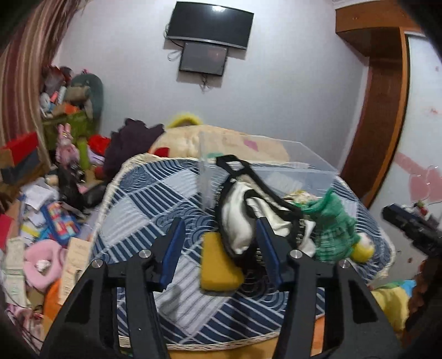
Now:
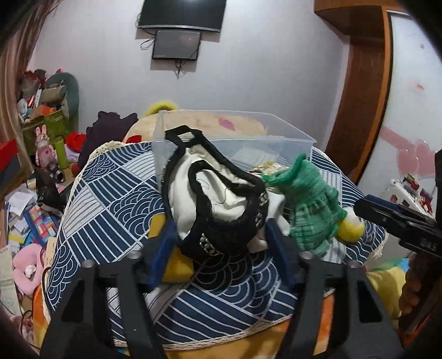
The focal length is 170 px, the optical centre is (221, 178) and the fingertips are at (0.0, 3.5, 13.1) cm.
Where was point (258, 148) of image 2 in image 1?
[287, 175]
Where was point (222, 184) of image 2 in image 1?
[271, 211]
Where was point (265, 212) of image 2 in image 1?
[302, 235]
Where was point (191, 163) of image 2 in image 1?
[243, 190]
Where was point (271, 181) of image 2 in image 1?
[305, 210]
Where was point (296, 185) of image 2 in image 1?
[324, 215]
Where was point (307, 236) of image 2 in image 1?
[329, 255]
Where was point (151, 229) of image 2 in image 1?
[204, 246]
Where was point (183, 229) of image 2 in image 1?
[239, 246]
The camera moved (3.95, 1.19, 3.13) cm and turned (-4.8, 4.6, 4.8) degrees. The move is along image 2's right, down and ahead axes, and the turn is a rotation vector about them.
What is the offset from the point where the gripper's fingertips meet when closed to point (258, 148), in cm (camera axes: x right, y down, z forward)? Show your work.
In image 1: (287, 175)
Lens distortion: too large to triangulate
Depth by eye: about 23.1 cm
Right of the camera: about 5.2 cm
Down from the camera: about -4.2 cm
From the fingertips = (right, down, depth) - fingertips = (5.2, -4.2, 23.1) - (0.0, 3.5, 13.1) = (5.2, -7.7, 10.0) cm
Would closing now pinch that exact spot? no
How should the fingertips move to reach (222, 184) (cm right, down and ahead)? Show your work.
In image 1: (271, 211)
Lens distortion: small
Without the rotation = (271, 211) rotated by (4.8, -4.6, -4.8) degrees = (258, 192)
Disparity in x = 258 - 222 = 36 px
Pixels from centre = 258 - 221 = 37 px
Depth = (focal length * move right - pixels from centre * move ahead) / disparity = (170 * 3.95 - 37 * 3.13) / 36 = (671.5 - 115.81) / 36 = 555.69 / 36 = 15.4 cm
Right of the camera = (x - centre x) * depth / focal length = (222 - 221) * 15.4 / 170 = 0.1 cm
Down from the camera = (y - centre y) * depth / focal length = (184 - 178) * 15.4 / 170 = 0.5 cm
From the fingertips = (right, down, depth) - fingertips = (0.1, 0.5, 15.4) - (0.0, 3.5, 13.1) = (0.1, -3.0, 2.3) cm
Would closing now pinch that exact spot? no
